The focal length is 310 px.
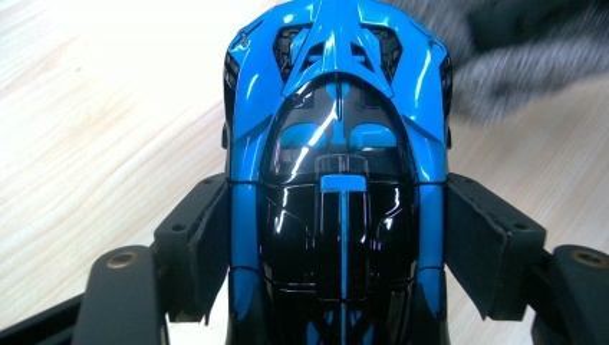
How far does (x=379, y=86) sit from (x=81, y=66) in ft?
0.878

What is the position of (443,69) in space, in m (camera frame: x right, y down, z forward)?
(0.037, -0.028, 0.083)

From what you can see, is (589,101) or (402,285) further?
(589,101)

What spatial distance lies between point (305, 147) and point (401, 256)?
0.118 feet

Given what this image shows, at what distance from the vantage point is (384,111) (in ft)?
0.269

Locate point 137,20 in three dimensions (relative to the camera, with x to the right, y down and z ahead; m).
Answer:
(-0.146, -0.133, 0.270)

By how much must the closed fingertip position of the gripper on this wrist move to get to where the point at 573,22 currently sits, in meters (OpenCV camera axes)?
(0.090, -0.063, 0.001)

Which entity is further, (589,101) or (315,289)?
(589,101)

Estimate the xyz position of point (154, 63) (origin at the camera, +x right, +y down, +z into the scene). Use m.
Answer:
(-0.121, -0.088, 0.250)

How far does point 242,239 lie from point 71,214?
0.594 ft

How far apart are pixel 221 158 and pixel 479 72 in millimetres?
160

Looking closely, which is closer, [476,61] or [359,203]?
[359,203]

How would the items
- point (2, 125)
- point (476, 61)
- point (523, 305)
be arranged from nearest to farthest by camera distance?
point (523, 305), point (476, 61), point (2, 125)

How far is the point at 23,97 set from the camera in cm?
23.8

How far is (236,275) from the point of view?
3.16 inches

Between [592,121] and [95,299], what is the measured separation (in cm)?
30.7

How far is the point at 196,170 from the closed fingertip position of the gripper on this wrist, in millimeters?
130

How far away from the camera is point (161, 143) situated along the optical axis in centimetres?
22.1

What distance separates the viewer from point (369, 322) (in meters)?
0.073

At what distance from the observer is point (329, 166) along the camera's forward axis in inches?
2.97

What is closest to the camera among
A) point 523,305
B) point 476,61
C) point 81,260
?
point 523,305

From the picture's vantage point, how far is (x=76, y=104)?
235 mm

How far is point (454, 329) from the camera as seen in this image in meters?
0.171

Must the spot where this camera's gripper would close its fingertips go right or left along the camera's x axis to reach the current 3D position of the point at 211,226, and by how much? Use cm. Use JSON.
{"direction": "left", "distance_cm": 3.1}

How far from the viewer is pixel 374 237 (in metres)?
0.075

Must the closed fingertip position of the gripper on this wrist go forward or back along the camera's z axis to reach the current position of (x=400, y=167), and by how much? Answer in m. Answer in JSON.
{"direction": "back", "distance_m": 0.035}

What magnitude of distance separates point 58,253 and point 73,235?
0.013 metres
